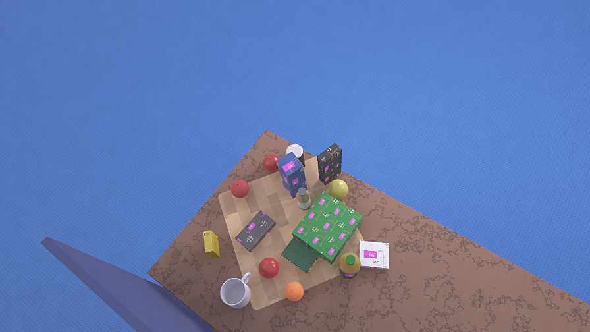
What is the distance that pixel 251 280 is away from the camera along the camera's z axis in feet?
4.171

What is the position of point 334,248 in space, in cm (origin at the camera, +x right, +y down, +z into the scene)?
(13.6, 28.1, 123.4)

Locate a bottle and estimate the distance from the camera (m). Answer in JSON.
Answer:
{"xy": [349, 265], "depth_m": 1.138}

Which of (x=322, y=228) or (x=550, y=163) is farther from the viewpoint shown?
(x=550, y=163)

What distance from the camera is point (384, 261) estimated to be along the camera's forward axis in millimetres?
1240

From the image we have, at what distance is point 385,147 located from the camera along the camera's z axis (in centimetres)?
255.0

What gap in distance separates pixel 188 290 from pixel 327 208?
57.0cm

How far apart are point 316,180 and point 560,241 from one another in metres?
1.688

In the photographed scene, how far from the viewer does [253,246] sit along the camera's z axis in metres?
1.300

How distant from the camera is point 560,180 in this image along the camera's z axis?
2.316m

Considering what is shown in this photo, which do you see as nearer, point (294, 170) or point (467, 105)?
point (294, 170)

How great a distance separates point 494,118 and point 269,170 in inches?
76.03

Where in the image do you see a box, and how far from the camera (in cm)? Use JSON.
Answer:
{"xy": [327, 227], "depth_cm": 127.1}

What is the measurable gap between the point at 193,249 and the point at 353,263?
0.598 metres

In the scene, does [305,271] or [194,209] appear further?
[194,209]

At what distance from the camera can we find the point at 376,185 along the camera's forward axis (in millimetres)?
2418

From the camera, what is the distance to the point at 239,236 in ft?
4.338

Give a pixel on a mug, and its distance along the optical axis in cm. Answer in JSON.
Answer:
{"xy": [236, 292], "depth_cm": 125.3}

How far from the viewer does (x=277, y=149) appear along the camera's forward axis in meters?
1.517

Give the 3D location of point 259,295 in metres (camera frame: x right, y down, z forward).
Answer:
(-0.123, 0.445, 1.245)
